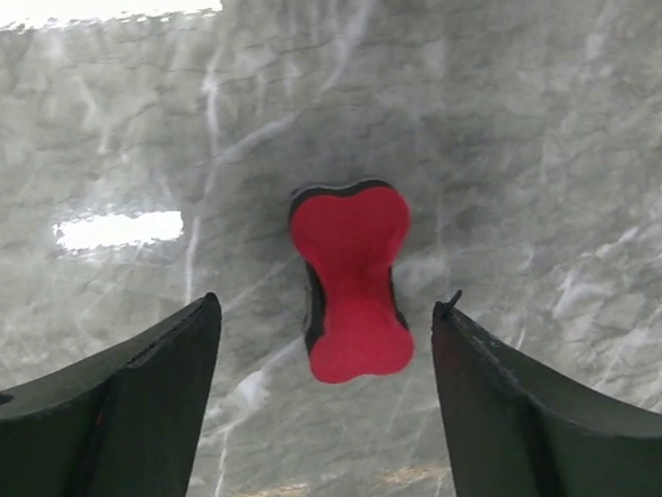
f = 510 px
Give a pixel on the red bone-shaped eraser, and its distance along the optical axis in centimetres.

[351, 281], 16 cm

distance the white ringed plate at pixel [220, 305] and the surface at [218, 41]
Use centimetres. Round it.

Not found

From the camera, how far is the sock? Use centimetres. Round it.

No sock in view

